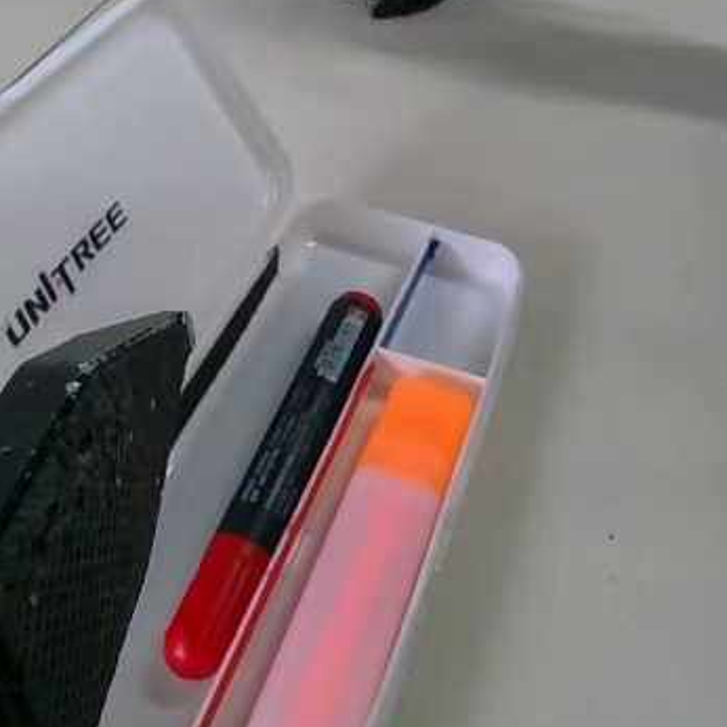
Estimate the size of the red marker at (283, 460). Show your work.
Actual size ~ 12.3 cm
Edges: (180, 675), (363, 295)
Size in pixels = sqrt((363 - 180)**2 + (675 - 295)**2) = 422 px
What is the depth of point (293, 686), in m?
0.19
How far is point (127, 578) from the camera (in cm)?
8.0
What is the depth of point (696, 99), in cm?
41.3
